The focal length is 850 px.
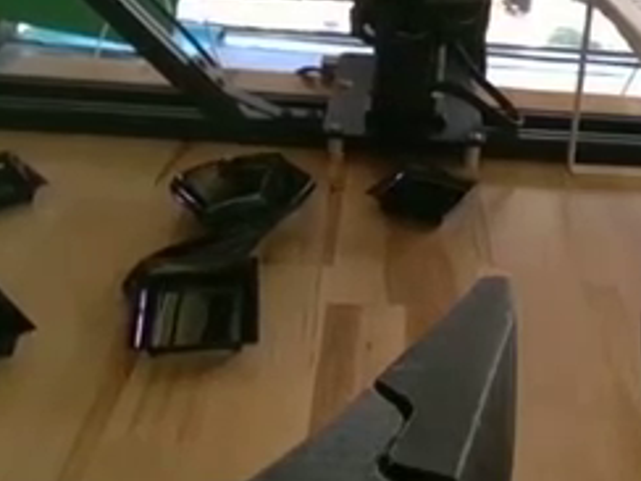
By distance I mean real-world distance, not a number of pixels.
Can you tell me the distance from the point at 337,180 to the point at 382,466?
58.1cm

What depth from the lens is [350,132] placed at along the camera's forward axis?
664mm

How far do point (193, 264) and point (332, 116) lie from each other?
0.23m

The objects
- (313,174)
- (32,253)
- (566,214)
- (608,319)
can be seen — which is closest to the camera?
(608,319)

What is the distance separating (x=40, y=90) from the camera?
73.0 centimetres

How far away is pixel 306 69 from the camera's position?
0.82 m

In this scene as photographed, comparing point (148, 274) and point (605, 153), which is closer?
point (148, 274)

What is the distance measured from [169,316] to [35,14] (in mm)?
3125

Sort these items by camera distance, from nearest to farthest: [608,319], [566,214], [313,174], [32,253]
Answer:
[608,319] < [32,253] < [566,214] < [313,174]

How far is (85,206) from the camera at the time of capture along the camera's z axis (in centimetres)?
59.7

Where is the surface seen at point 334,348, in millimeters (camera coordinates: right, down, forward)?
(10, 55, 459)

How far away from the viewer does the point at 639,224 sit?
58.3 centimetres

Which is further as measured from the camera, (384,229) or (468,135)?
(468,135)

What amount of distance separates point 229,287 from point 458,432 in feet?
1.38

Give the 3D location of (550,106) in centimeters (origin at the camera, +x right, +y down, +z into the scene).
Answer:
(20.8, -12.1, 74.8)

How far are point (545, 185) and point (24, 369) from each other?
0.38 meters

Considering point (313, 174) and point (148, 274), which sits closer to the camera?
point (148, 274)

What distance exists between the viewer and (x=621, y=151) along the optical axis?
668mm

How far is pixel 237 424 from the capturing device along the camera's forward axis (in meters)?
0.41

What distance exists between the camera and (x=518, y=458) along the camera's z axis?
38.6 centimetres

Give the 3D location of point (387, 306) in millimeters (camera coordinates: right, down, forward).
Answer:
(40, 37, 494)

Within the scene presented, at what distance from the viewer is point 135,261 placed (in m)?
0.54

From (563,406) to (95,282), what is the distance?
268 mm
